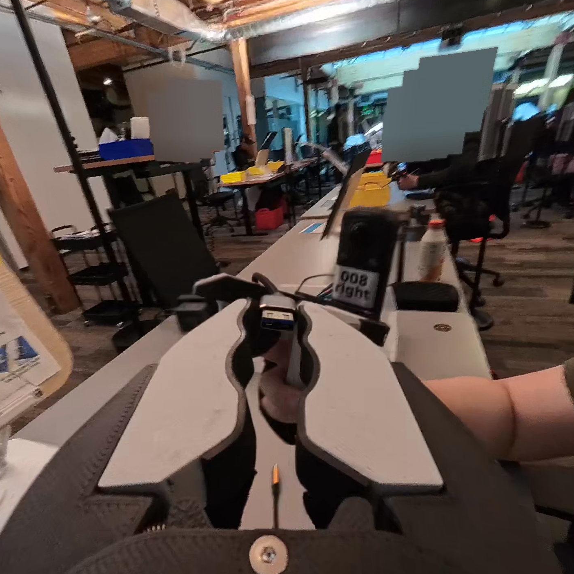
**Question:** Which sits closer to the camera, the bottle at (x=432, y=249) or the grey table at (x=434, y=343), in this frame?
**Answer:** Closer: the grey table

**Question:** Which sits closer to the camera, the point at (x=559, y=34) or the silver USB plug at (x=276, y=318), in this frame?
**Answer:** Closer: the silver USB plug at (x=276, y=318)

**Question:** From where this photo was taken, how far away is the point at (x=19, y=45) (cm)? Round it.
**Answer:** Its depth is about 452 cm.

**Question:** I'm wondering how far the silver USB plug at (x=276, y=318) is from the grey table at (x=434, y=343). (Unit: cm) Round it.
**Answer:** Roughly 62 cm.

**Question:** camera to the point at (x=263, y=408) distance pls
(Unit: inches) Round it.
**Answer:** 9 in from the camera.

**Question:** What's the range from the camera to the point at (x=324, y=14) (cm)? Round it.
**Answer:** Around 528 cm.

